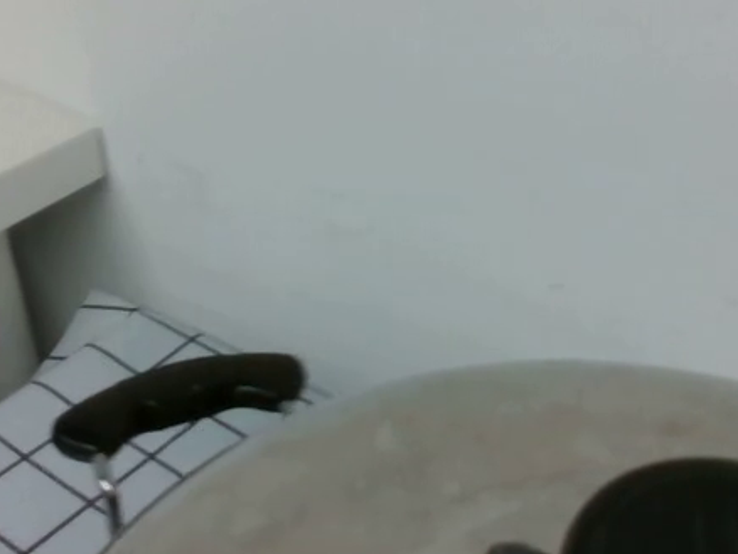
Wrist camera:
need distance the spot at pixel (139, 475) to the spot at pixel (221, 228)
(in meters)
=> Around 0.153 meters
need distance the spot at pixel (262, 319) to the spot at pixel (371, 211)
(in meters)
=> Around 0.117 meters
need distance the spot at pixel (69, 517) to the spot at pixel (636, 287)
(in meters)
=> Around 0.277 meters
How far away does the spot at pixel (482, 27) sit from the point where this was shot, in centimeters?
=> Around 42.7 centimeters
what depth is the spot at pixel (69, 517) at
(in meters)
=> Around 0.472 meters
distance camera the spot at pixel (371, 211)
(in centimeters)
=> Around 50.6 centimeters
